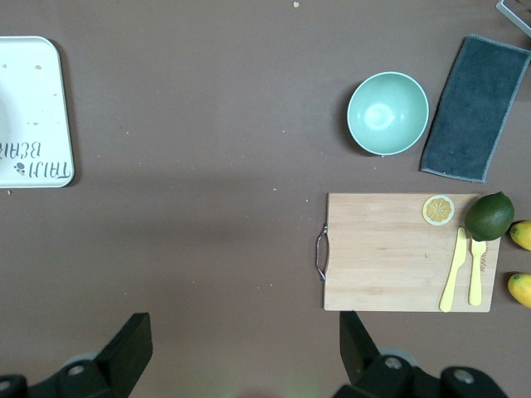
### For someone behind the camera facing the same way, is the cutting board at (x=390, y=259) on their right-hand side?
yes

### Say someone nudges the green bowl at (x=387, y=111) straight toward the middle of the picture. Would it slide left or right?
left

